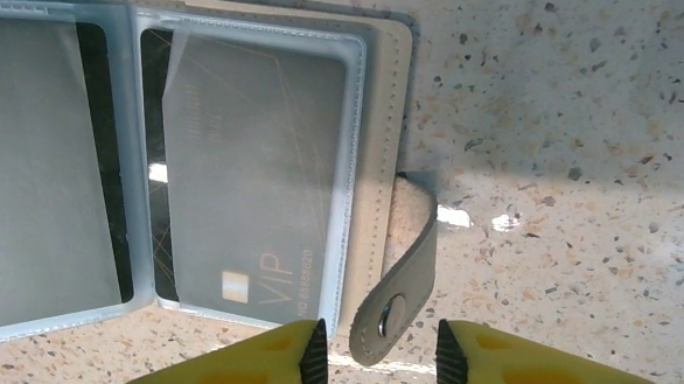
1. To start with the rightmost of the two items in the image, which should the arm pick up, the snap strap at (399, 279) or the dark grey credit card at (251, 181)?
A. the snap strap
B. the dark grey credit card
A
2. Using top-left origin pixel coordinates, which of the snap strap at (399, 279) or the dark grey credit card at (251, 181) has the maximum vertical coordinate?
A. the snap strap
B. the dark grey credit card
A
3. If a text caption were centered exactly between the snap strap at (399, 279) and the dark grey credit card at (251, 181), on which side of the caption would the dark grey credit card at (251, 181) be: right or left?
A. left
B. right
A
